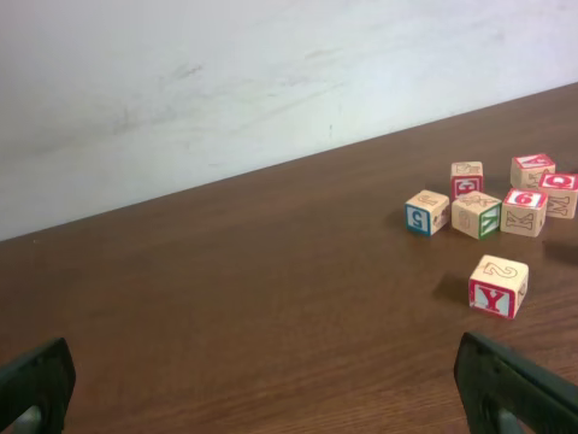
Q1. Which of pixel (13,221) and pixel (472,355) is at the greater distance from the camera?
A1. pixel (13,221)

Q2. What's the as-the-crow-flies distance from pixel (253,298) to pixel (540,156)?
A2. 0.327 m

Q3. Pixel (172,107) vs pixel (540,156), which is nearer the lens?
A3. pixel (540,156)

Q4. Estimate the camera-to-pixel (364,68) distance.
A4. 0.594 m

